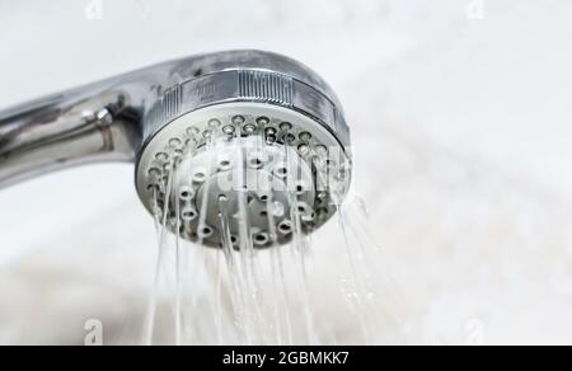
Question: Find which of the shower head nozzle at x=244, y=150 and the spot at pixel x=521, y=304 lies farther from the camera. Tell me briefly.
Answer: The spot at pixel x=521, y=304, I'd say.

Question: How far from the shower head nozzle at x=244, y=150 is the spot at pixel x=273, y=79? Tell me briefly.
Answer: ~0.027 meters

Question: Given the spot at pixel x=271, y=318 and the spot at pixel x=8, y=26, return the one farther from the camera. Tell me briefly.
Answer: Looks like the spot at pixel x=8, y=26.

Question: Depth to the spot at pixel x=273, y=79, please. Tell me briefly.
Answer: About 0.437 meters.

